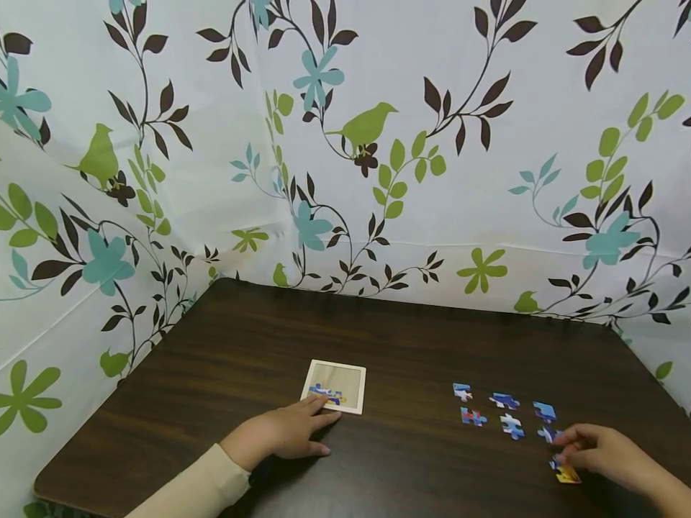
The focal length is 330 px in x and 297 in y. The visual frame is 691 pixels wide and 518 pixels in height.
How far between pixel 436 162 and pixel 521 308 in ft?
1.511

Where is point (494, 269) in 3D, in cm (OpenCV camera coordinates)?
(31.2, 2.5, 73.2)

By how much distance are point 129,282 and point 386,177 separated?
0.500 meters

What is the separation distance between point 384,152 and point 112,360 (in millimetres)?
621

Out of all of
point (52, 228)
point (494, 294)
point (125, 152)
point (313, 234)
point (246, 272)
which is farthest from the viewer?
point (246, 272)

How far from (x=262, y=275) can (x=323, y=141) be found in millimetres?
442

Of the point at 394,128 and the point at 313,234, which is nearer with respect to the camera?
the point at 394,128

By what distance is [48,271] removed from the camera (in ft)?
1.280

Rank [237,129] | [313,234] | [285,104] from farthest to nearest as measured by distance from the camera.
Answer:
[313,234], [237,129], [285,104]

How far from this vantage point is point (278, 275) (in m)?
0.825

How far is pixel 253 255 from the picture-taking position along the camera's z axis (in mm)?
845

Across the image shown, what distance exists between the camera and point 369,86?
517 mm

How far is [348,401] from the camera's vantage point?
0.591 metres

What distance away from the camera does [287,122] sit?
1.819ft

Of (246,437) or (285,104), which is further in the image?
(285,104)

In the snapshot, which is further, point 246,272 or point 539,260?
point 246,272

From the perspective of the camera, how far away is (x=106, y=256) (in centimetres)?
47.9

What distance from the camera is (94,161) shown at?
1.306 ft

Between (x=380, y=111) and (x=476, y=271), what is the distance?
16.31 inches

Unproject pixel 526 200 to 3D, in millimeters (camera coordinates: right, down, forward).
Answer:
(320, -115, 625)

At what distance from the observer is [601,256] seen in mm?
686

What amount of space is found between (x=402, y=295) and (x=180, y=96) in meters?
0.625

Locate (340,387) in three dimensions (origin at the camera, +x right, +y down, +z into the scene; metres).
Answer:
(-0.011, 0.266, 0.617)
